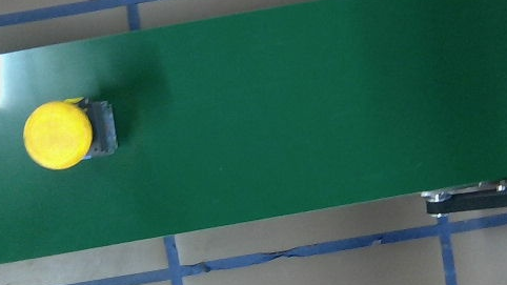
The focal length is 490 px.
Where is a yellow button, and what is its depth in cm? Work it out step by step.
Pixel: (58, 128)
Edge pixels: (23, 135), (92, 135)
Size in the image = 92 - 23 = 69 px
Real size ≈ 4.1 cm
Depth = focal length × real size / size in the image = 490 × 4.1 / 69 = 29.1 cm
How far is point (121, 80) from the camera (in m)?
0.35
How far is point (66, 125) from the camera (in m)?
0.31
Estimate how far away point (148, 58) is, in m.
0.35
